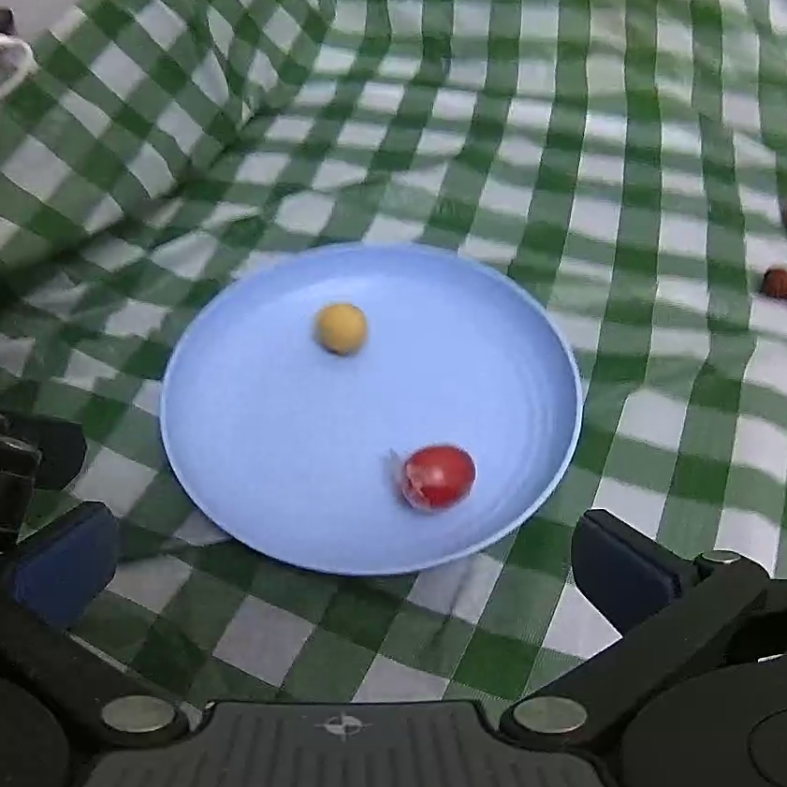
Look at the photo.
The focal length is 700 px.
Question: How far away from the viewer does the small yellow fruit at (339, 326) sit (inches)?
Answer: 14.1 in.

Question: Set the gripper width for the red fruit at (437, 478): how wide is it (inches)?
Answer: 1.3 in.

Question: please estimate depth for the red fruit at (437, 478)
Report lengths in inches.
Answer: 11.3 in.

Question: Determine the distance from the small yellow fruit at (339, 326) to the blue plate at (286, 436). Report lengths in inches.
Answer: 2.5 in.

